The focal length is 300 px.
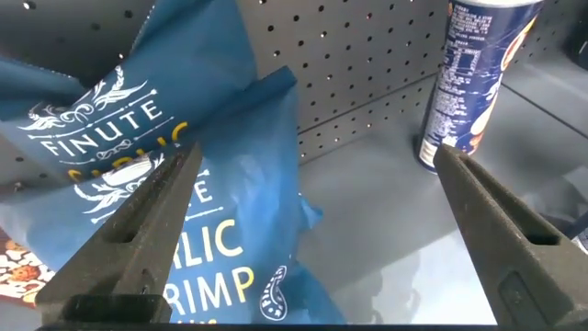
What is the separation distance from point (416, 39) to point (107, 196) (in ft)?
1.13

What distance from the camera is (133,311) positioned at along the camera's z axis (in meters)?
0.06

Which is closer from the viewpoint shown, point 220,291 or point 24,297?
point 220,291

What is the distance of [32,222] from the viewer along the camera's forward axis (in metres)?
0.17

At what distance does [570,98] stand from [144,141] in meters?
0.52

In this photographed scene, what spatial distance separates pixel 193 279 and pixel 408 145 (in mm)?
325

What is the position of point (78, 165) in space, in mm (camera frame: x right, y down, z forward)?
(-125, 0, 177)

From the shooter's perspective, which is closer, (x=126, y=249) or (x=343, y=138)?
(x=126, y=249)

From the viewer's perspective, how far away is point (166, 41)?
16.0 centimetres

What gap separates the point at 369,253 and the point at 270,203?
0.612 feet

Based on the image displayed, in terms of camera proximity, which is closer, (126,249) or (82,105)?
(126,249)

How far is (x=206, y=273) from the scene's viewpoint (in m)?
0.17

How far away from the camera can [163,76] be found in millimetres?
167

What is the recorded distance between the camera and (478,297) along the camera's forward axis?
0.28m

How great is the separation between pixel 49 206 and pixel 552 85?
1.925 feet

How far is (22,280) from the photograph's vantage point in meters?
0.29

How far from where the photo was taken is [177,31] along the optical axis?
0.16 metres

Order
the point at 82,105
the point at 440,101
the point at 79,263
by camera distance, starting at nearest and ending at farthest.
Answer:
the point at 79,263 < the point at 82,105 < the point at 440,101

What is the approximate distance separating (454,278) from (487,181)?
241 millimetres

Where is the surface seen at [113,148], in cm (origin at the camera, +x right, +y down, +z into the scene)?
(-10.5, -1.0, 17.7)

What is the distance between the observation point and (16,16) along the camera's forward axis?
0.637ft

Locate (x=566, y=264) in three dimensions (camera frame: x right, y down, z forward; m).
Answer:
(0.063, 0.023, 0.070)

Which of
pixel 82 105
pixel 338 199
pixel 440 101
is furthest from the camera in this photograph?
pixel 338 199
